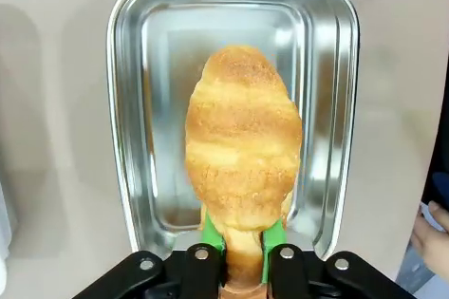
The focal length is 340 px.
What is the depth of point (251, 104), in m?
0.113
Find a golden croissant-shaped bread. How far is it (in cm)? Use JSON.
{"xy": [244, 127], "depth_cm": 11.1}
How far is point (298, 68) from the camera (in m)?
0.221
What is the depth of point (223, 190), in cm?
10.9
